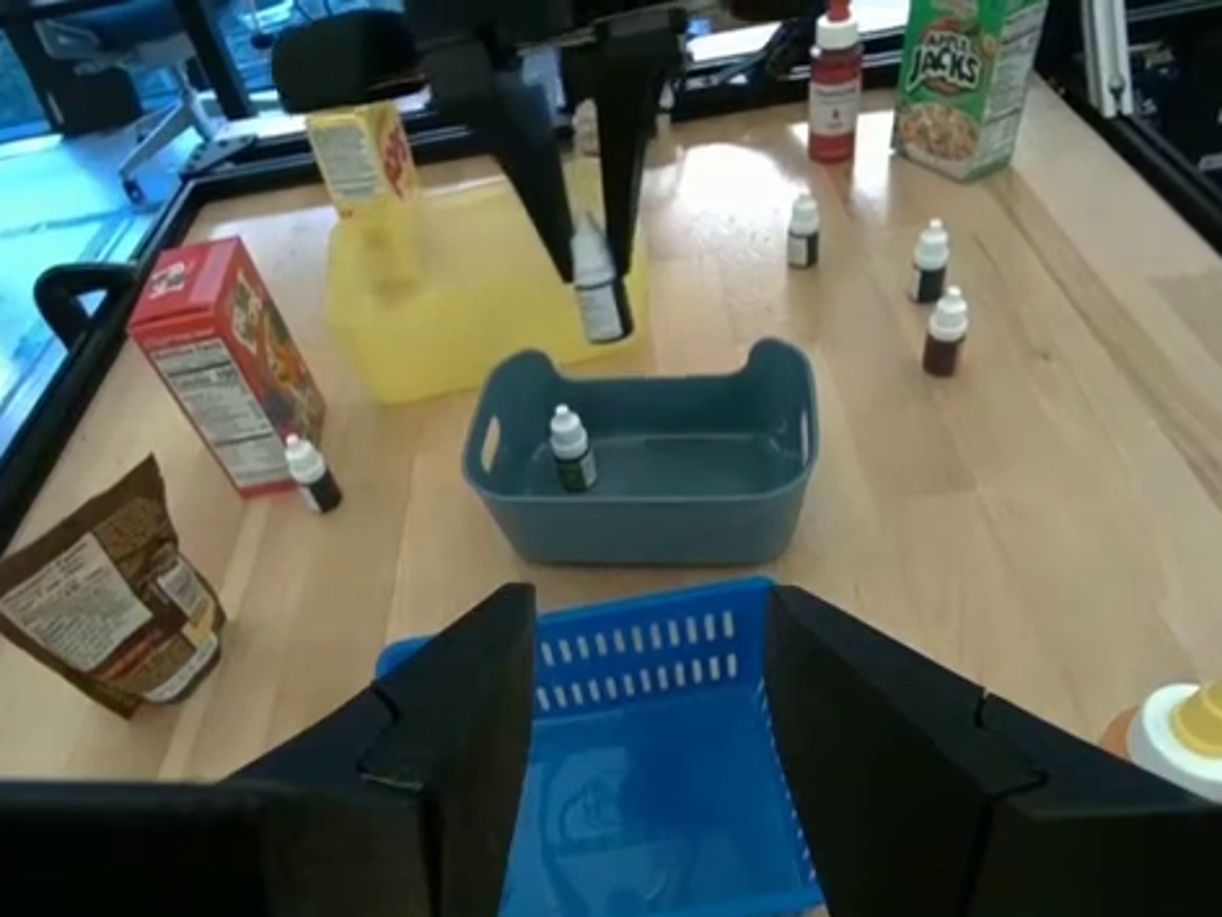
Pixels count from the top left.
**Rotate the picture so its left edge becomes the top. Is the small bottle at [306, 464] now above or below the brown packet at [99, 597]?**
below

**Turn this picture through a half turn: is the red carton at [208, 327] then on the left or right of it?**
right

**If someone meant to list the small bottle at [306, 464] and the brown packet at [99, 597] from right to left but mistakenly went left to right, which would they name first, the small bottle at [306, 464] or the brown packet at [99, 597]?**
the brown packet

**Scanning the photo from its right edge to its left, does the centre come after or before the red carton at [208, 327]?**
before

